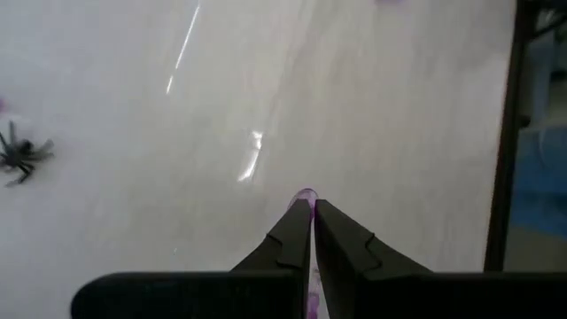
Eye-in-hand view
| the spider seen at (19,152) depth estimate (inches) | 6.4 |
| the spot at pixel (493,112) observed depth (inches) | 10.2 |
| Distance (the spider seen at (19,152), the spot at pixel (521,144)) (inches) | 15.1 |
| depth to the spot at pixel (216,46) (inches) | 7.7 |
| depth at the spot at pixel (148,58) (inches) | 7.3 |
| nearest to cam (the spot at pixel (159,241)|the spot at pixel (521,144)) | spot at pixel (159,241) |
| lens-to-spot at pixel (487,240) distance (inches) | 9.7 |
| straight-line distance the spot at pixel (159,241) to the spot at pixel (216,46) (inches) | 5.3 |
